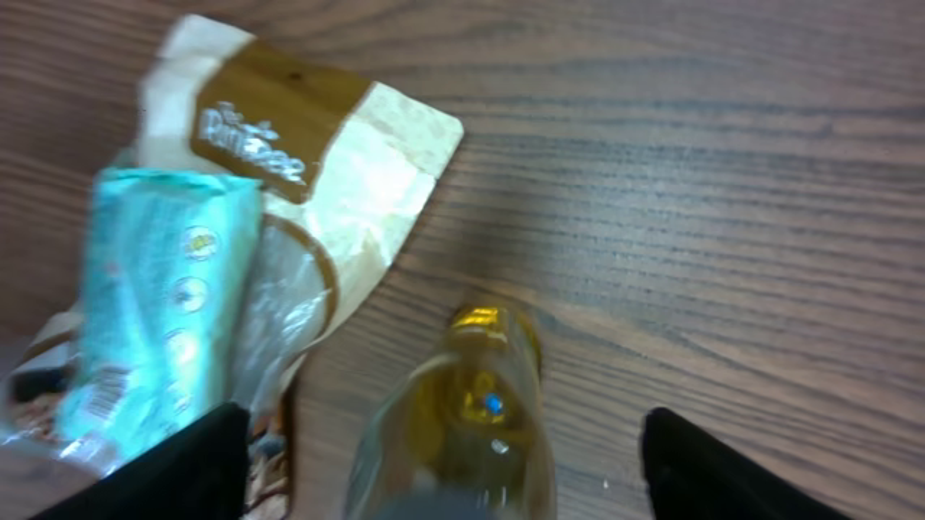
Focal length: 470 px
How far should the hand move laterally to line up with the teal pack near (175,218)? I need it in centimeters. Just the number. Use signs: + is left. 10.5
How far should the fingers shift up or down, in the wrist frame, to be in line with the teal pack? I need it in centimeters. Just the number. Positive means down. -1.3
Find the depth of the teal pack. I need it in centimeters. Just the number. 17.2
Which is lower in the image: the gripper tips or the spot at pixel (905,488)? the spot at pixel (905,488)
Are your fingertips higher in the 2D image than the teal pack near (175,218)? no
